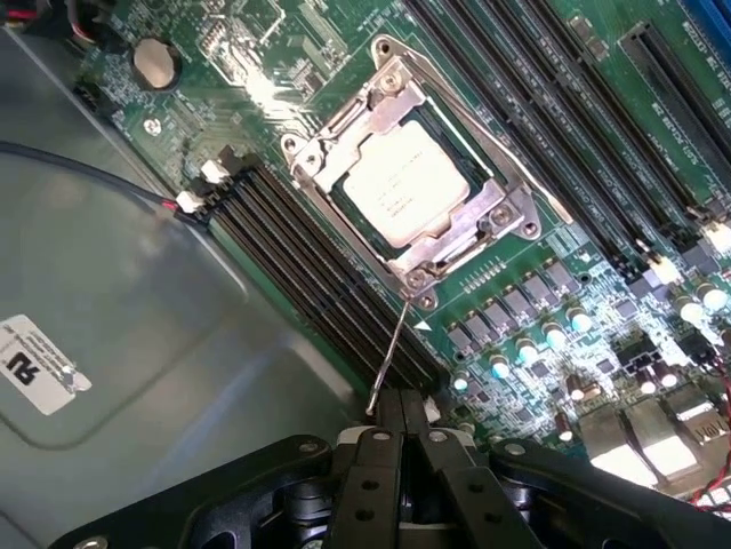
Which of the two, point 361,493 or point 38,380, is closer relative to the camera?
point 361,493

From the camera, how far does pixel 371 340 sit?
227 mm

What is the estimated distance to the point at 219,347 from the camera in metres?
0.192

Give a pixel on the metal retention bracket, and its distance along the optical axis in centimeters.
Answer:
(503, 219), 18.5 centimeters

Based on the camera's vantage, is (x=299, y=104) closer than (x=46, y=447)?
No

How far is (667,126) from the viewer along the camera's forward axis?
16.6cm

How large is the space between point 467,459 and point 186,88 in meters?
0.195

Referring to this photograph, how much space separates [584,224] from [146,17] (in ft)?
0.684

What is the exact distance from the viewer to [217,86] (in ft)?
0.658

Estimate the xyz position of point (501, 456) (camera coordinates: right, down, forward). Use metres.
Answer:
(0.031, 0.040, 0.101)

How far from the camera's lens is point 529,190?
17.9 cm

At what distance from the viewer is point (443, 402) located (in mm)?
216

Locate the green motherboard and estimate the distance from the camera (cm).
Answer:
(594, 229), 18.0 cm

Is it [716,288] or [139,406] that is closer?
[139,406]

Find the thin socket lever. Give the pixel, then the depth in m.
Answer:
[385, 367], 0.225 m

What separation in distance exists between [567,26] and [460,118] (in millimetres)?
48

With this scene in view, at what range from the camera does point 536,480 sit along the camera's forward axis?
95mm

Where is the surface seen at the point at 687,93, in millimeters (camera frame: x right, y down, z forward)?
(113, -65, 156)

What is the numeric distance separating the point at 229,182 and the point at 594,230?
0.155m

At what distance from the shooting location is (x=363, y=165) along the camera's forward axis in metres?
0.190

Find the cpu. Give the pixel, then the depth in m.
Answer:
[406, 184], 0.188 m
